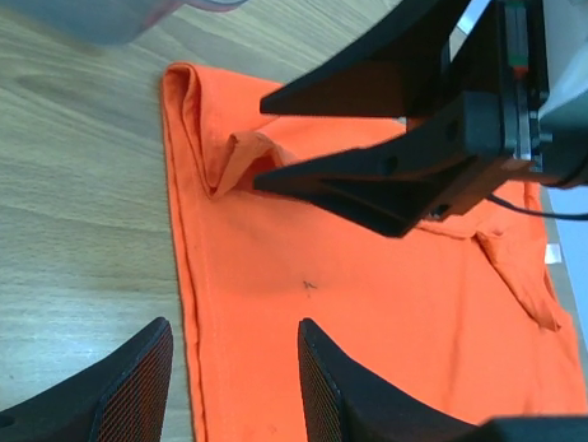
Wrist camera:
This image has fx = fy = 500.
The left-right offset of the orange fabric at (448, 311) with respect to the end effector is 186mm right.
